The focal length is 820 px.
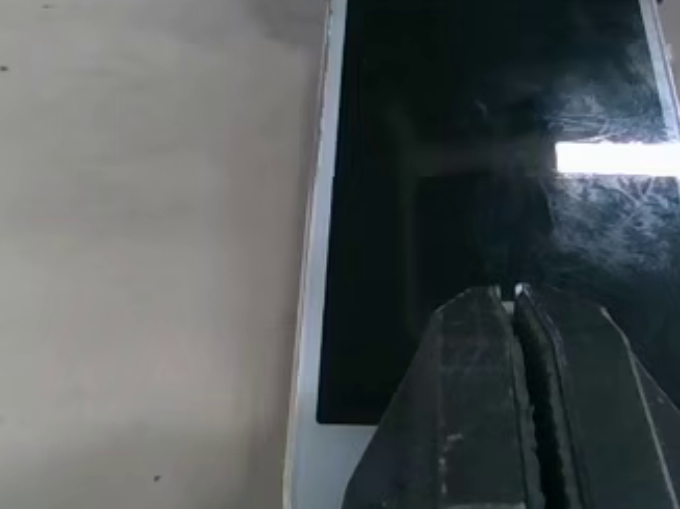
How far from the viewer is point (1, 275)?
132mm

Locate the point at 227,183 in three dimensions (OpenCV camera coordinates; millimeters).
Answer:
(-18, -12, 138)

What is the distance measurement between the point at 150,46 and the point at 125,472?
3.36 inches

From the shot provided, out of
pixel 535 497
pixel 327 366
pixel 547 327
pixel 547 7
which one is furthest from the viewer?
pixel 547 7

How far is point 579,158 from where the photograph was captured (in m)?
0.120

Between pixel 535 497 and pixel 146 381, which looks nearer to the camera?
pixel 535 497

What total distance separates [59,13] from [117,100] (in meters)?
0.031

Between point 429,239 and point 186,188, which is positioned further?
point 186,188

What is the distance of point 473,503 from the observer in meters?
0.060

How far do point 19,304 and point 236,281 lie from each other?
3.2 cm

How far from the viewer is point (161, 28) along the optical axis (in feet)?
0.538

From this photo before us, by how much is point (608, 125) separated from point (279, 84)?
0.060 meters

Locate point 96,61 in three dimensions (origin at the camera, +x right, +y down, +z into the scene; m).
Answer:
(-0.045, -0.036, 0.160)

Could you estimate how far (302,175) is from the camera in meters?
0.138

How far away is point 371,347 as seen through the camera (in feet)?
0.347

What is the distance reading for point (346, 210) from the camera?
0.386ft

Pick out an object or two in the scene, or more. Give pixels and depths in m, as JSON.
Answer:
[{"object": "black screen", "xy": [502, 173], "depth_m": 0.119}]

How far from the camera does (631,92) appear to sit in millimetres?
127
